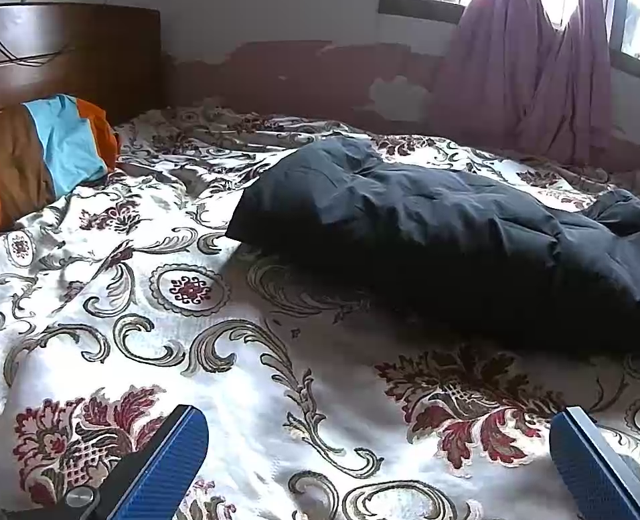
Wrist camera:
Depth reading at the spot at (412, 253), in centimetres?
35.2

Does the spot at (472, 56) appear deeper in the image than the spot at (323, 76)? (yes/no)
No

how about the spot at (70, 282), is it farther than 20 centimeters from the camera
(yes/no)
Yes

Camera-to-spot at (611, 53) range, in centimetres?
108.9

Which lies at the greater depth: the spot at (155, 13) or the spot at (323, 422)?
spot at (155, 13)

